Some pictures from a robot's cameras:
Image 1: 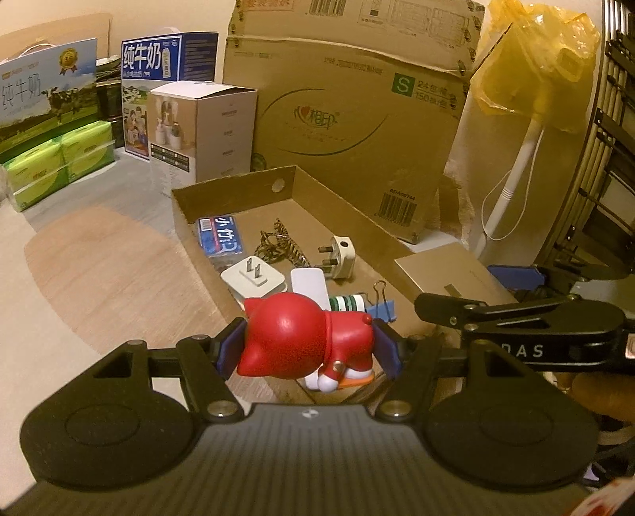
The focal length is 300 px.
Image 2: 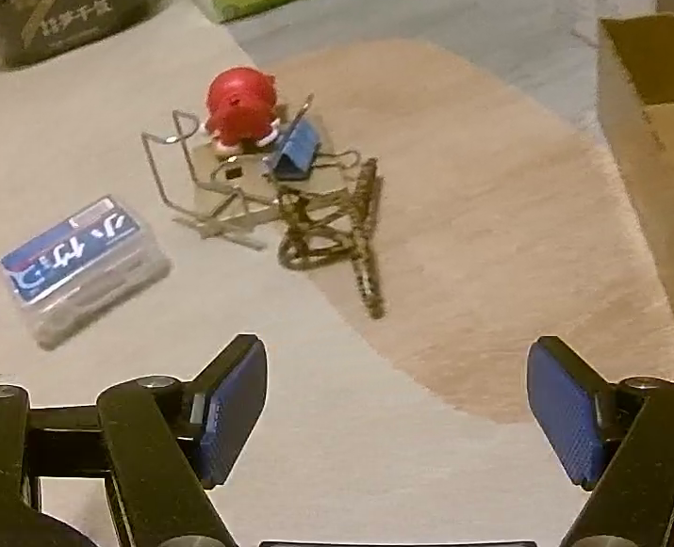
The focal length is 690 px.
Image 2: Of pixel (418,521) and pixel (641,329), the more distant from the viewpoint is pixel (641,329).
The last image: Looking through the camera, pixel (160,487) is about seventy-three millimetres away.
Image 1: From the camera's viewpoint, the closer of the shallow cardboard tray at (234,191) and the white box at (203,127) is the white box.
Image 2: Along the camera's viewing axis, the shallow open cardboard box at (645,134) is two hundred ninety-six millimetres out.
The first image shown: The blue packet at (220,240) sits three hundred forty-six millimetres from the camera.
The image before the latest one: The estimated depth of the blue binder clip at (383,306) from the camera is three hundred twenty-eight millimetres.
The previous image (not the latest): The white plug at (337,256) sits three hundred fifty millimetres from the camera.
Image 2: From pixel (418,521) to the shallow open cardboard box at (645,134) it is one hundred ninety-six millimetres.
